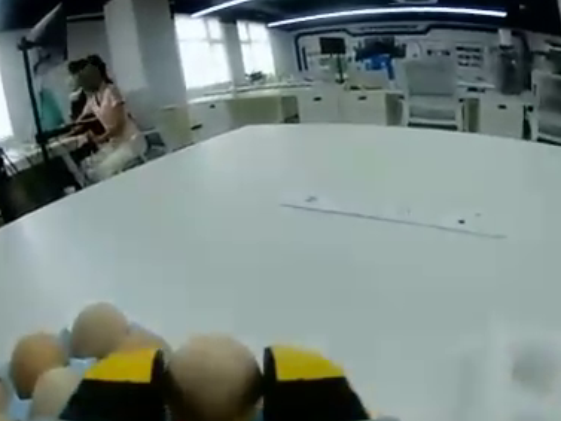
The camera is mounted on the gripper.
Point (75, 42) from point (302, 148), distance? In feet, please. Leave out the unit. 15.9
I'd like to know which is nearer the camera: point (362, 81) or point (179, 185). point (179, 185)
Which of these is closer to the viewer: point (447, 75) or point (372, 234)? point (372, 234)
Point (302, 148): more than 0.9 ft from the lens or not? Yep
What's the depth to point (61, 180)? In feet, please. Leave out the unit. 5.5
